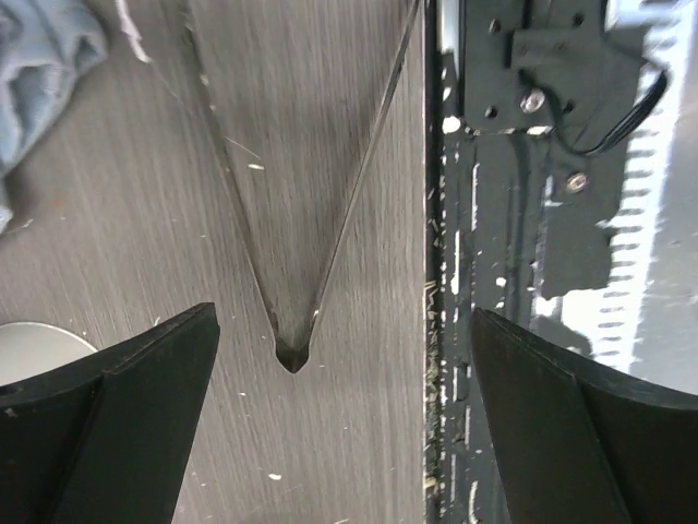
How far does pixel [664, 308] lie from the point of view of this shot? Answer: 27.3 centimetres
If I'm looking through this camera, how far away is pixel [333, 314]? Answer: 27.7 centimetres
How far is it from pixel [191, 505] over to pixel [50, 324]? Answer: 17.9 centimetres
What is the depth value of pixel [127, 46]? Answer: 22.0 centimetres
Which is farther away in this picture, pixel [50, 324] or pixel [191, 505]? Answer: Pixel [191, 505]
